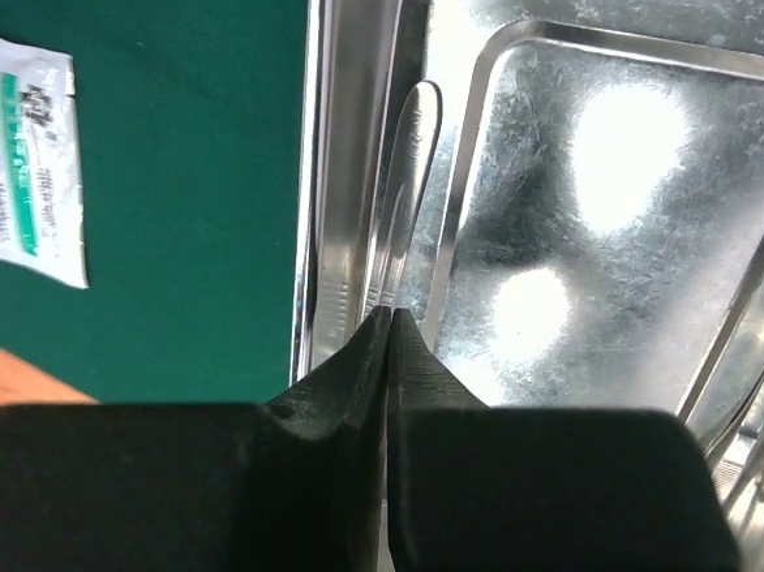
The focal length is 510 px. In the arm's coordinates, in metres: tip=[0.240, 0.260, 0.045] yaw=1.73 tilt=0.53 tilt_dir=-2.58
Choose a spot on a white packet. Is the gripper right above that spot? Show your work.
White packet: pixel (42, 239)
Spot straight below the gripper: (412, 283)
Offset right in the picture ≈ -0.154 m
Offset up in the picture ≈ 0.004 m
Picture right, in the arm's axes = (cos(yaw), sin(yaw)) = (cos(1.73), sin(1.73)) = (-0.159, 0.987)
Picture up, in the arm's axes = (-sin(yaw), cos(yaw)) = (-0.987, -0.159)
Move = offset right * picture right + offset up * picture up = -0.154 * (-0.159, 0.987) + 0.004 * (-0.987, -0.159) = (0.021, -0.153) m
Target = tip + move = (0.240, 0.260) + (0.021, -0.153) = (0.261, 0.107) m
Length of the move = sqrt(0.021^2 + (-0.153)^2) = 0.154 m
Lined up (within 0.02 m)? 0.154 >= 0.02, so no
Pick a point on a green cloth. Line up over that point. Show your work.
Green cloth: pixel (184, 37)
Spot straight below the gripper: (412, 283)
Offset right in the picture ≈ -0.074 m
Offset up in the picture ≈ 0.078 m
Picture right, in the arm's axes = (cos(yaw), sin(yaw)) = (cos(1.73), sin(1.73)) = (-0.159, 0.987)
Picture up, in the arm's axes = (-sin(yaw), cos(yaw)) = (-0.987, -0.159)
Move = offset right * picture right + offset up * picture up = -0.074 * (-0.159, 0.987) + 0.078 * (-0.987, -0.159) = (-0.065, -0.085) m
Target = tip + move = (0.240, 0.260) + (-0.065, -0.085) = (0.175, 0.175) m
Length of the move = sqrt((-0.065)^2 + (-0.085)^2) = 0.107 m
Lined up before the move (within 0.02 m)? 0.107 >= 0.02, so no
